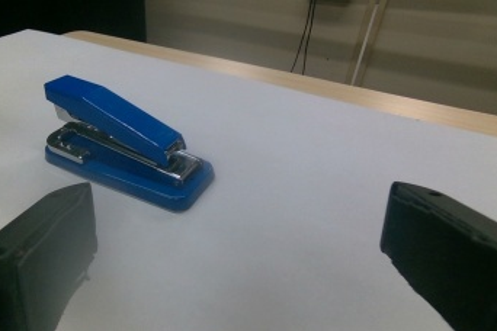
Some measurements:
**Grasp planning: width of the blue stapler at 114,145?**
approximately 60 mm

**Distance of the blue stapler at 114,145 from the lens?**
approximately 228 mm

